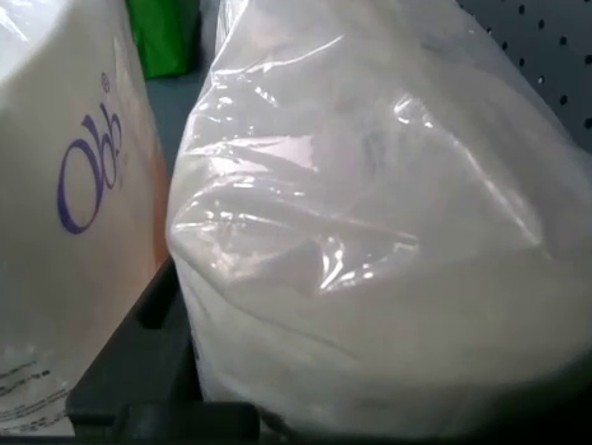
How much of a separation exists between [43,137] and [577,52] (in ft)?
0.940

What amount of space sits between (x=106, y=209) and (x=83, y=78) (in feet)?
0.107

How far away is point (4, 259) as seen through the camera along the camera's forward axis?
0.087m

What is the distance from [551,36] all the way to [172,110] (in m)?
0.287

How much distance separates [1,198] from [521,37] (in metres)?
0.324

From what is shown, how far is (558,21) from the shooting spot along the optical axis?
26.1cm

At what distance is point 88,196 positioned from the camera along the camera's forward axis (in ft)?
0.341

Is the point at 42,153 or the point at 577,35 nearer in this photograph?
the point at 42,153

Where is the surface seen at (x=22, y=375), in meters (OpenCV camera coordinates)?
(-0.068, 0.038, 0.108)

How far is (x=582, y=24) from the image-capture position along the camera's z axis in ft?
0.803

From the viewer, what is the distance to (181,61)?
389 millimetres

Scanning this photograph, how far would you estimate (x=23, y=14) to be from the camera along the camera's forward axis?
94 millimetres

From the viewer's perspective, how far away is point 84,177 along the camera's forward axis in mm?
101

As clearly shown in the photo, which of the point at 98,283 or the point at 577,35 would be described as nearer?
the point at 98,283

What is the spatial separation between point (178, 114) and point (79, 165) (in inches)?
10.85

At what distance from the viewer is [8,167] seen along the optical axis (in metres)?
0.081

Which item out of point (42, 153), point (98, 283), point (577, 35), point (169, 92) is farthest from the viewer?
point (169, 92)

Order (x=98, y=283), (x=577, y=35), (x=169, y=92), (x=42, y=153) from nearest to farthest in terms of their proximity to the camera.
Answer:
1. (x=42, y=153)
2. (x=98, y=283)
3. (x=577, y=35)
4. (x=169, y=92)

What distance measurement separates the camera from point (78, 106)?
99 millimetres

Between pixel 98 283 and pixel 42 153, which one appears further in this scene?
pixel 98 283

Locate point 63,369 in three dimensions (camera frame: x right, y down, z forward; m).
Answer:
(-0.062, 0.039, 0.115)

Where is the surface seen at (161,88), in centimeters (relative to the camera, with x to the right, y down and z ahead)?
(-12.1, -12.0, 38.2)

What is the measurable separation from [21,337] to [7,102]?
0.054 metres
